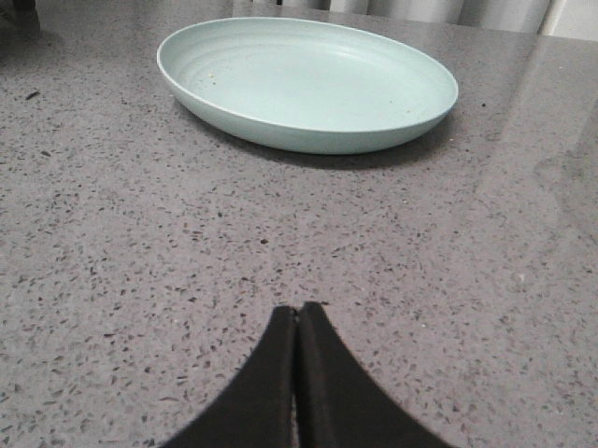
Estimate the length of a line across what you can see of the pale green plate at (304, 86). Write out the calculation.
Physical span ≈ 19.1 cm
Opposite edges: (160, 68), (452, 104)
Span in pixels = √((452 − 160)² + (104 − 68)²) = 294 px
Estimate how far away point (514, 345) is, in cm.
17.4
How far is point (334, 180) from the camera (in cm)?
25.2
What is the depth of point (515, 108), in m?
0.369
